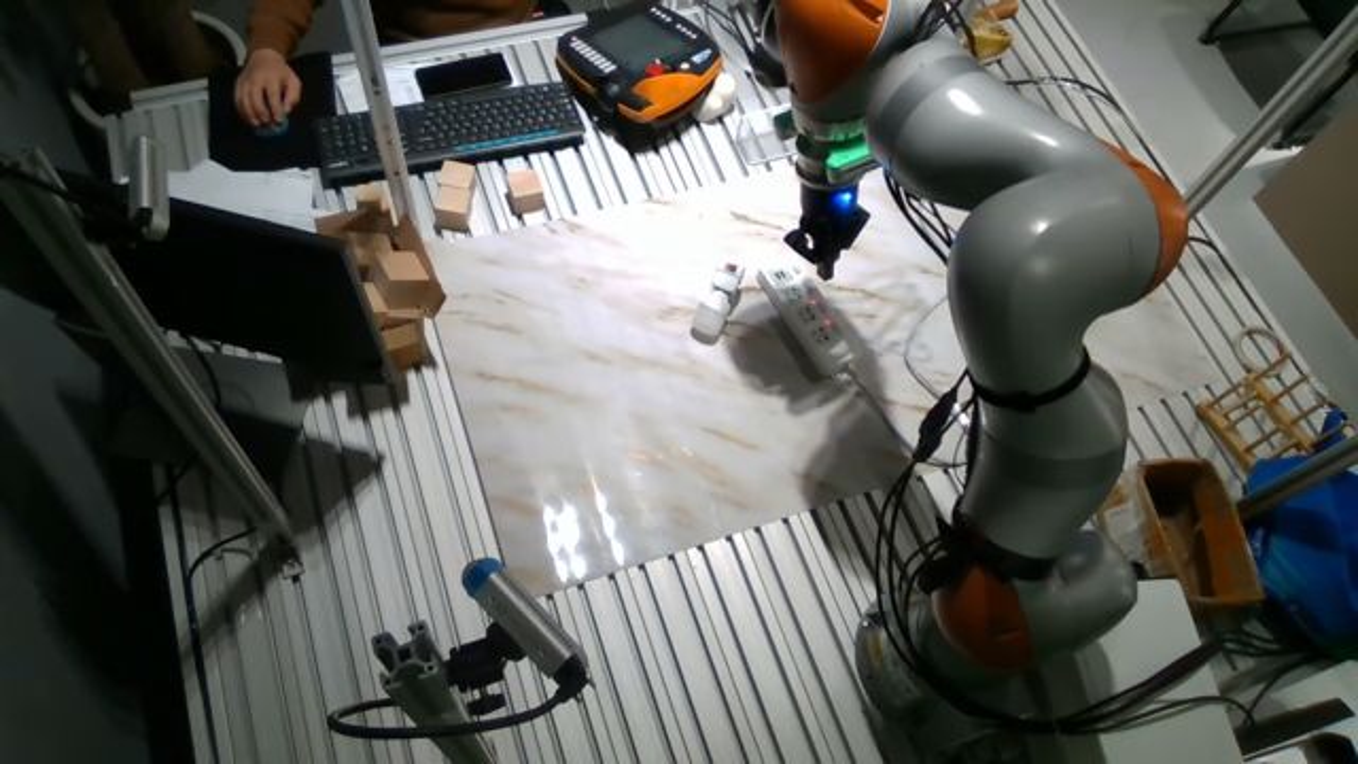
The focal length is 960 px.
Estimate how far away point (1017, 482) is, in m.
0.907
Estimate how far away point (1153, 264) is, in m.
0.807
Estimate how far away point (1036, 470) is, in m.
0.891
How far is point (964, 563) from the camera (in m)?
0.955
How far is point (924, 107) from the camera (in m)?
0.905
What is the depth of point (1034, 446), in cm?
88.1
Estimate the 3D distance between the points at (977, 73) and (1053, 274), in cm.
24.3
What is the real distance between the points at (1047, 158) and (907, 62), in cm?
16.6
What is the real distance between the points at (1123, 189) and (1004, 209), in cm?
9.9
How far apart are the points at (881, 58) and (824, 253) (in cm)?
30.0
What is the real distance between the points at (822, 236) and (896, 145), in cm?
34.5
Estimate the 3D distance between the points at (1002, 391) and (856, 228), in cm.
48.8
